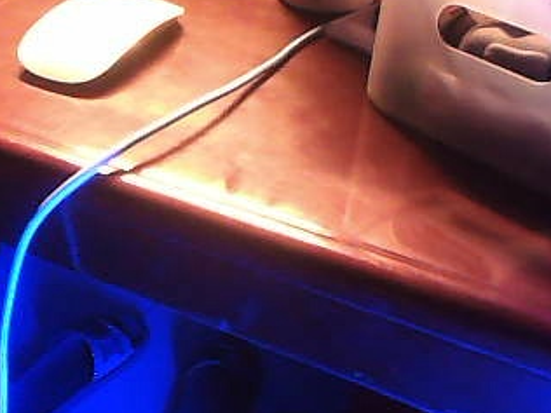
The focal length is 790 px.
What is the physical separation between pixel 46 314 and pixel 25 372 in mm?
129

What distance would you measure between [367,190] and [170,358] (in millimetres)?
982

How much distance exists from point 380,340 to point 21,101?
209 millimetres

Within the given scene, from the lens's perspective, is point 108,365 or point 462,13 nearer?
point 462,13

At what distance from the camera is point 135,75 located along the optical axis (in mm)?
418

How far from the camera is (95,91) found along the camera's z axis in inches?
15.73

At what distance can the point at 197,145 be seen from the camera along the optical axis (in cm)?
36.4

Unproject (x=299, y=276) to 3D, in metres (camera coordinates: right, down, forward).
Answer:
(0.009, 0.028, 0.317)

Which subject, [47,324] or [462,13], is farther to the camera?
[47,324]

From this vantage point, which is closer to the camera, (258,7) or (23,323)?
(258,7)

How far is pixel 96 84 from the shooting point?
0.41 m

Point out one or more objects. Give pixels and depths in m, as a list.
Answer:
- box [504, 105]: 0.349 m
- mouse [96, 33]: 0.426 m

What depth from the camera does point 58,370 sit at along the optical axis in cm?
115.7

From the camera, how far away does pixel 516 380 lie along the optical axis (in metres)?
0.30

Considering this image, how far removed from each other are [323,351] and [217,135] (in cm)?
11.4

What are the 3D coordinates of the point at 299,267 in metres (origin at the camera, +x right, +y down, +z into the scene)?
(0.009, 0.024, 0.316)

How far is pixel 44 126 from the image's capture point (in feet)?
1.21

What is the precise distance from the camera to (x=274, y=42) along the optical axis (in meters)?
0.47
